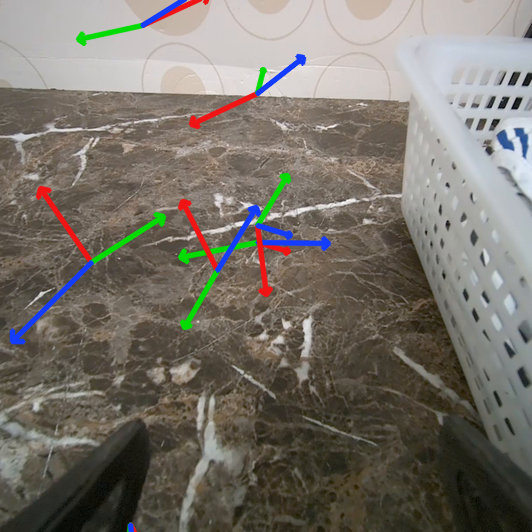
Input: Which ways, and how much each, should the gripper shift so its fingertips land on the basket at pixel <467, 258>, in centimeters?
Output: 8.2 centimetres to the right, then 2.7 centimetres up, then 6.6 centimetres forward
